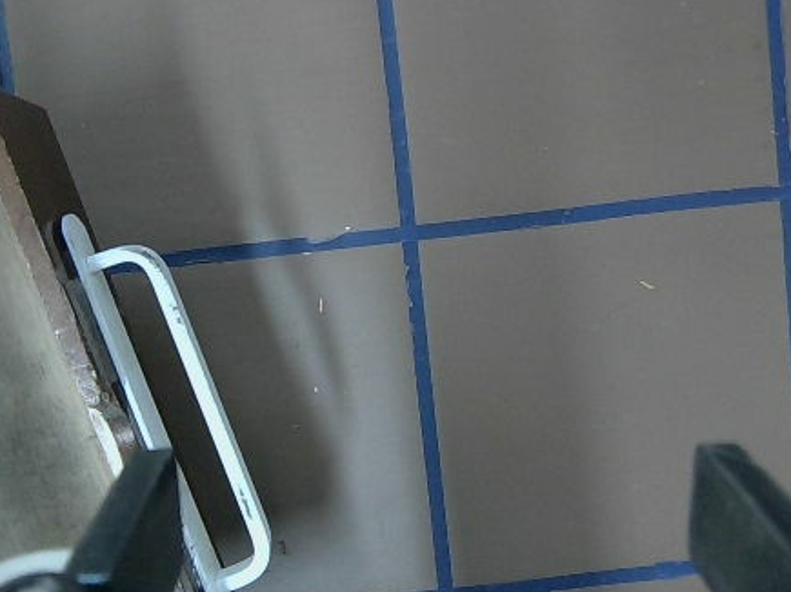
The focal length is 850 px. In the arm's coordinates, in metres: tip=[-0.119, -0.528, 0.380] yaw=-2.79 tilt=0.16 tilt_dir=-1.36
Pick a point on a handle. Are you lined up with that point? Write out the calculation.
Handle: at (219, 580)
Where the gripper would land: (392, 294)
Error right in the image ≈ -0.086 m
Error up in the image ≈ -0.121 m
Image right, in the arm's axes = (cos(yaw), sin(yaw)) = (cos(-2.79), sin(-2.79)) = (-0.939, -0.344)
Image up, in the arm's axes = (-sin(yaw), cos(yaw)) = (0.344, -0.939)
Move = error right × image right + error up × image up = -0.086 × (-0.939, -0.344) + (-0.121) × (0.344, -0.939) = (0.039, 0.143) m
Goal = tip + move = (-0.119, -0.528) + (0.039, 0.143) = (-0.080, -0.385) m
Length of the move = √(0.039² + 0.143²) = 0.148 m
Lined up (within 0.02 m)? 0.148 ≥ 0.02, so no
